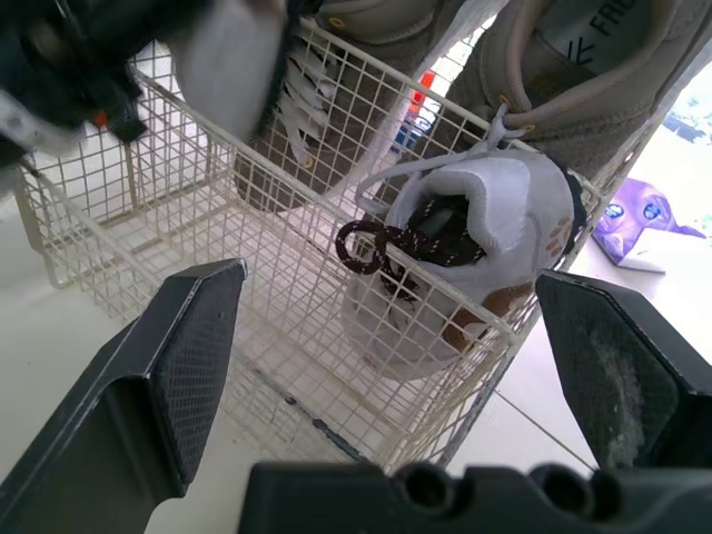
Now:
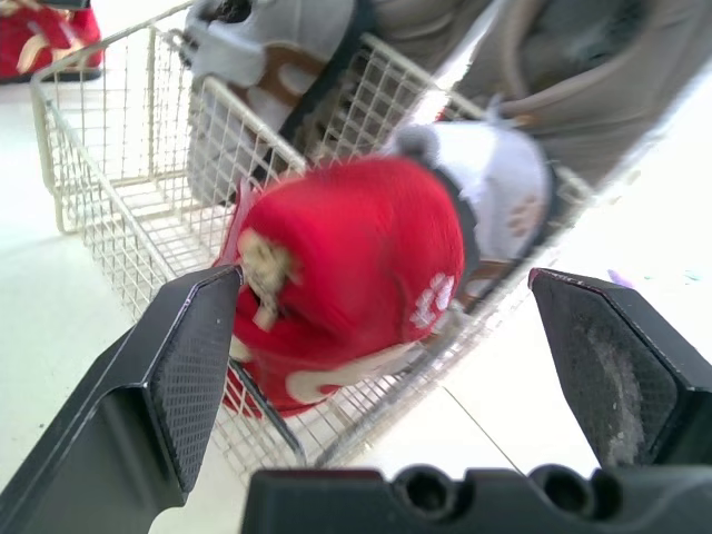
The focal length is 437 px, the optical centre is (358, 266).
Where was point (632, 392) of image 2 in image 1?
on the gripper
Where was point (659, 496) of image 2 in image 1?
on the gripper
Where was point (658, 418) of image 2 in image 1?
on the gripper
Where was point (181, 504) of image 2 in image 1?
on the gripper
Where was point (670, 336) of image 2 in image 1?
on the gripper
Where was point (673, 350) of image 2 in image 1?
on the gripper
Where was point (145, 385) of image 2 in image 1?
on the gripper
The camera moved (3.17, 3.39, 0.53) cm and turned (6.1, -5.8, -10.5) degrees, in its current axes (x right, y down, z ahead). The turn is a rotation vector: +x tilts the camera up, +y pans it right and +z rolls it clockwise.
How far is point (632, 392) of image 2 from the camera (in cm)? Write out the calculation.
In image 1: it moves with the camera, so can't triangulate
Depth: about 6.8 cm
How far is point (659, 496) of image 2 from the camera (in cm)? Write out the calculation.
In image 1: it moves with the camera, so can't triangulate
Depth: about 4.8 cm
